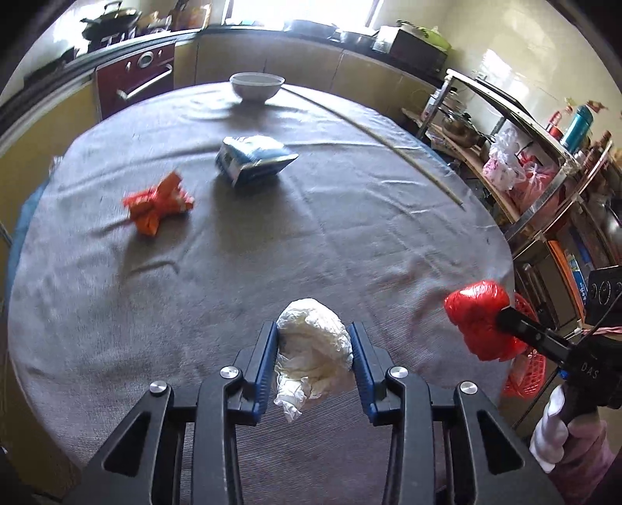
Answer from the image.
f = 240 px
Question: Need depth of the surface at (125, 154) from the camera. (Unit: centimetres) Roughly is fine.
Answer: ~25 cm

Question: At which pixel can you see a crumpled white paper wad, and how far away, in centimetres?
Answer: (313, 345), 11 cm

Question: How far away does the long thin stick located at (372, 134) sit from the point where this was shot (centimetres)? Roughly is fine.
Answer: ~44 cm

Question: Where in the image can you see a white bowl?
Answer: (257, 87)

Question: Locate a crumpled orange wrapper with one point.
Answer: (156, 206)

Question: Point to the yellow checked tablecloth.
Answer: I can't spot any yellow checked tablecloth.

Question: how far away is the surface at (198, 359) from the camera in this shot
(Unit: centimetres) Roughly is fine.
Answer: ~15 cm

